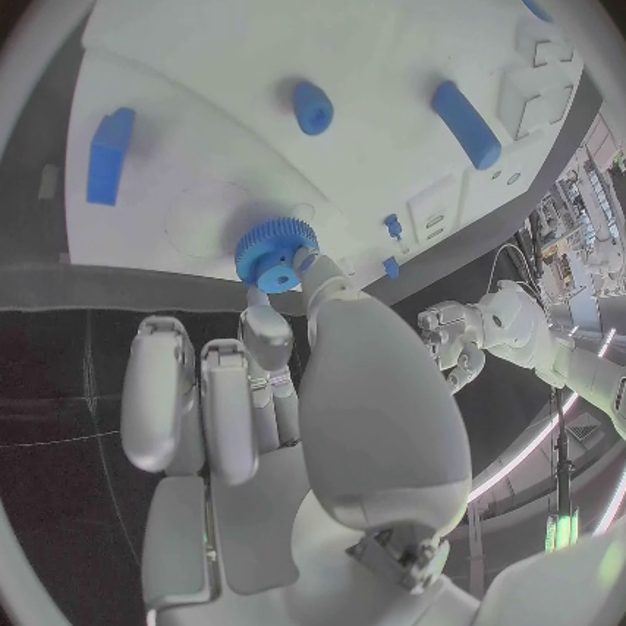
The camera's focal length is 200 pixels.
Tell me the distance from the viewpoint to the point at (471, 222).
0.249 m.

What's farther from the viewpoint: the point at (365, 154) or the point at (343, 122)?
The point at (365, 154).

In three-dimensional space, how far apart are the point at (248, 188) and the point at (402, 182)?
0.119 m.

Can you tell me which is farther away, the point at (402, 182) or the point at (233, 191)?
The point at (402, 182).

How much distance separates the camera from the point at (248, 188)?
0.105 m.

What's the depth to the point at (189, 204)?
0.095 m.

